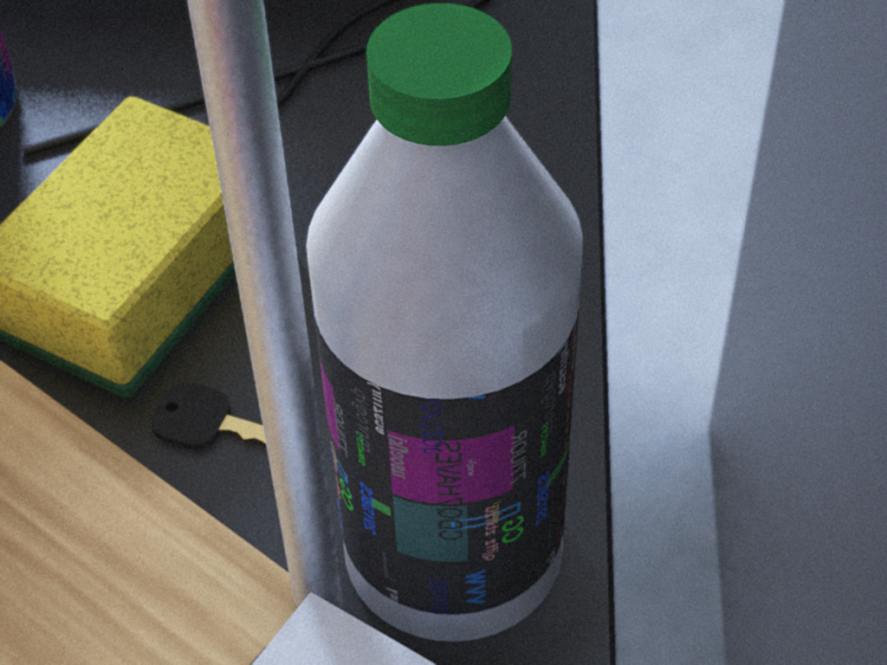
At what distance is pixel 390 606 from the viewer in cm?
45.7

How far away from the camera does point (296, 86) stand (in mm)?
609

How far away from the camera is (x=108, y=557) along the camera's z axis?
18.22 inches

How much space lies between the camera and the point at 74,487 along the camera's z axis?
1.569 ft

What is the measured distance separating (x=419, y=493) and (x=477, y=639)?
75 millimetres

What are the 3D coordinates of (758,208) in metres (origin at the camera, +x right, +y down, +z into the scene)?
(0.234, -0.092, 1.209)

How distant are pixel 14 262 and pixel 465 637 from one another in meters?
0.183

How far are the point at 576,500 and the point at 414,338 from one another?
14.8 centimetres

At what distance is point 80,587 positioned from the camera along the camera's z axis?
457mm

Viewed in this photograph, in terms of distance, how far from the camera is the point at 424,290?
1.163 ft

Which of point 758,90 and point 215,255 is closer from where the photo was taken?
point 215,255

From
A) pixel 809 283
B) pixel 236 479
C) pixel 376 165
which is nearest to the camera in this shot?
pixel 376 165

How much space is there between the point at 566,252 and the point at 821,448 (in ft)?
2.008

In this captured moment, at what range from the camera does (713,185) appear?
5.541 feet

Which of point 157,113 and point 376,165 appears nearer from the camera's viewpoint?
point 376,165

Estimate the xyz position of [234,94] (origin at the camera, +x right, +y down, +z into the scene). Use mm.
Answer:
(-39, -44, 302)

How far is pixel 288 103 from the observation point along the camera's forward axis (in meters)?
0.606
